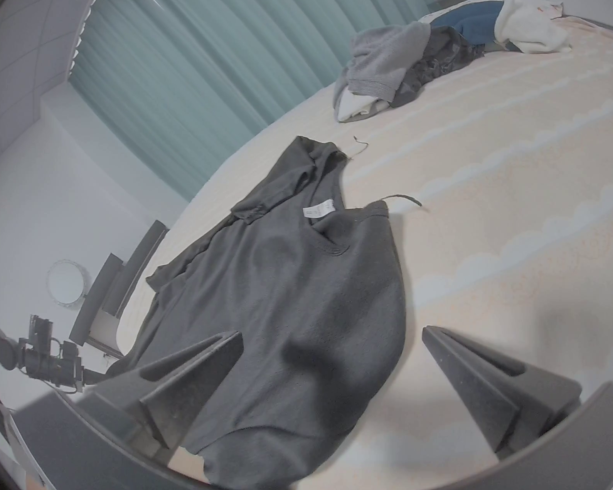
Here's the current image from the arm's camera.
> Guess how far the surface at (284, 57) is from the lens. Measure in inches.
Its depth is about 42.5 in.
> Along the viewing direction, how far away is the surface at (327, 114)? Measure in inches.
The surface at (327, 114) sits about 18.0 in away.
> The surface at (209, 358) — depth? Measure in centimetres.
Maybe 7.0 cm.
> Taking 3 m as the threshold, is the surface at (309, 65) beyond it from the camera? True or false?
false
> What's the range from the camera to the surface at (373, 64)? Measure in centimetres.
Around 22.4 cm.
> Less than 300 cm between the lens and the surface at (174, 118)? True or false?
true
